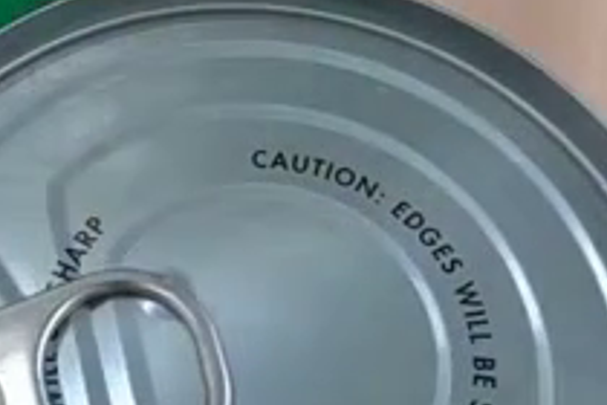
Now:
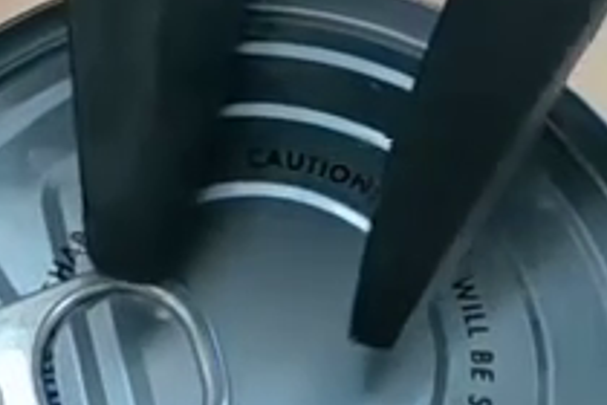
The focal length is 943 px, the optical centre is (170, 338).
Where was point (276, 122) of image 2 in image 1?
moved
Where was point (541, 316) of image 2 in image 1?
moved
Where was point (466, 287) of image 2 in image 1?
moved
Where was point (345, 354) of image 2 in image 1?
moved
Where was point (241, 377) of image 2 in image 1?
moved
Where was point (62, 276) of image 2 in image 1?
moved
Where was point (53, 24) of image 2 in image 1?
moved
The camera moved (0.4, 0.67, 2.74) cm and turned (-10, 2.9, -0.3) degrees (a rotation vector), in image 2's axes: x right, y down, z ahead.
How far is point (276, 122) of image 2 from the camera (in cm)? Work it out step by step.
Match in image 1: it moved, so can't triangulate
Depth by eye ≈ 9.6 cm
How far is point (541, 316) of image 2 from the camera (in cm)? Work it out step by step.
Match in image 1: it moved, so can't triangulate
Depth by eye ≈ 8.9 cm
